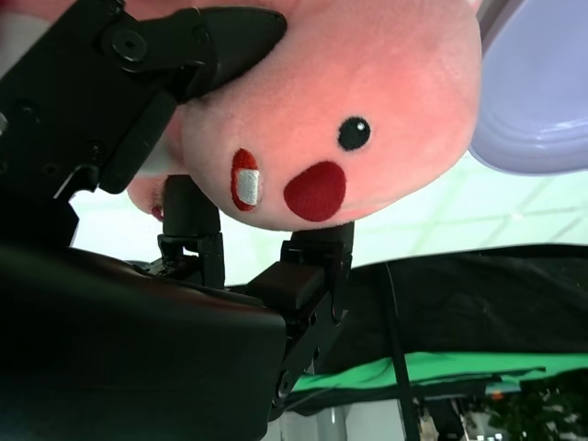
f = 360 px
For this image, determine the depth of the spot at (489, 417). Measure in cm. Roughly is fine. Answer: Somewhere near 387 centimetres.
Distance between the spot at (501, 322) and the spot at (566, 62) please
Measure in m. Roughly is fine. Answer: It's about 0.67 metres.
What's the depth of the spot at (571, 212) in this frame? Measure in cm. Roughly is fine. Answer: It's about 39 centimetres away.
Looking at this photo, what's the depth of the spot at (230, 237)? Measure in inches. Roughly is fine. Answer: About 14 inches.
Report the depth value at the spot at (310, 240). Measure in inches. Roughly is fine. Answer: Around 5 inches.
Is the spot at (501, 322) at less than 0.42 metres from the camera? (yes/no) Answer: no
